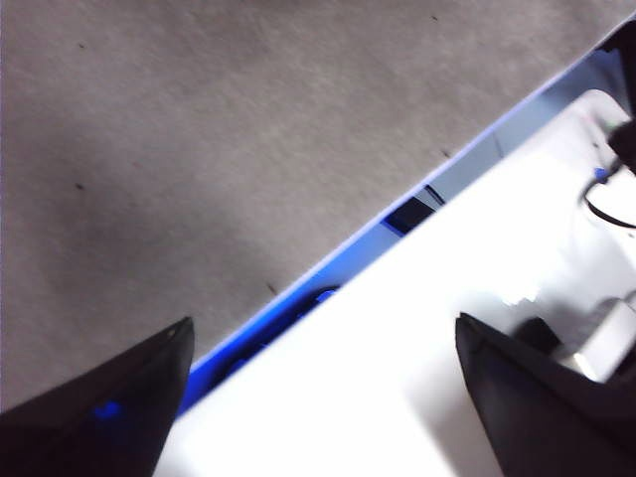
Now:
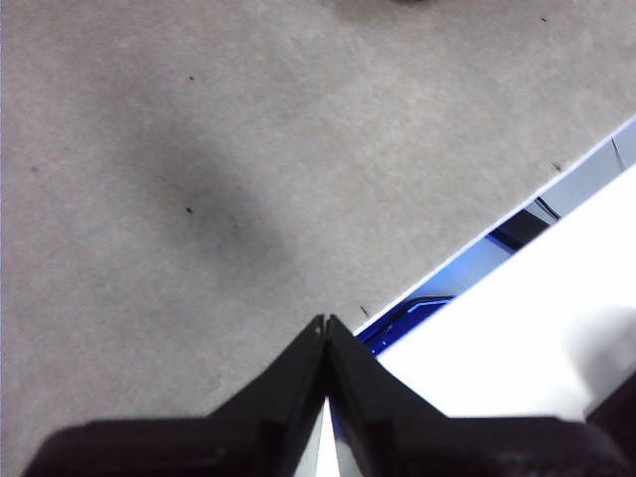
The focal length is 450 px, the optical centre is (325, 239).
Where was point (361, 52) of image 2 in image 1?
[264, 33]
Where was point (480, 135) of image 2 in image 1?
[379, 121]
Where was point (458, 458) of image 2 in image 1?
on the gripper
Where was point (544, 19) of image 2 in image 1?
[434, 17]
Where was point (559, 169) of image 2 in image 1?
[448, 155]
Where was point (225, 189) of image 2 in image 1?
[120, 165]
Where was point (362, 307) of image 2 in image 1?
[268, 285]
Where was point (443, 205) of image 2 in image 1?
[346, 186]
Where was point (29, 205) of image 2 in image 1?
out of view
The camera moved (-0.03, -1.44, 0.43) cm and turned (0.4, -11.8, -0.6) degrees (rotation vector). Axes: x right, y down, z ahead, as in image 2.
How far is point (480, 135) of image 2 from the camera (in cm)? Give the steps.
Match in image 1: (379, 121)
Lens distortion: small
Without the rotation = (379, 121) rotated by (-0.4, 11.8, 0.6) degrees = (478, 120)
Disparity in y = 120 − 135 = -15 px
Pixels from centre = 120 − 239 = -119 px
Depth = (focal length × move down − pixels from centre × move ahead) ÷ disparity = (450 × (-1.44) − (-119) × 0.43) ÷ (-15) = (-648 − (-51.17)) ÷ (-15) = -596.83 ÷ (-15) = 39.8 cm
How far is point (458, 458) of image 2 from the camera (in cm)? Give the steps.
Match in image 1: it moves with the camera, so can't triangulate
Depth by eye ≈ 5.2 cm
